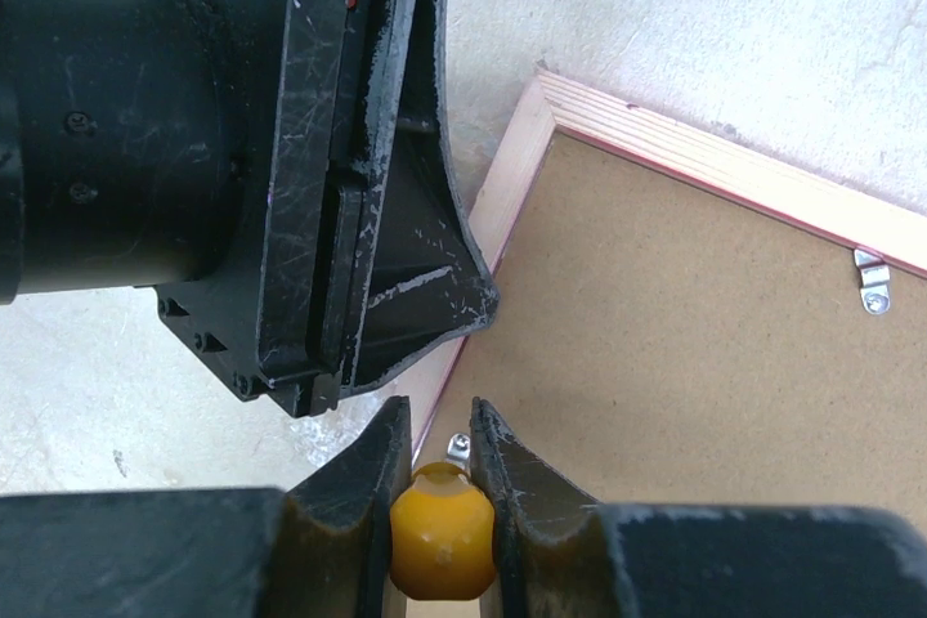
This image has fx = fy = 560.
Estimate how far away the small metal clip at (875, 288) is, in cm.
18.1
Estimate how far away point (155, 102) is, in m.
0.083
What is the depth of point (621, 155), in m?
0.185
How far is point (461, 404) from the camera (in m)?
0.200
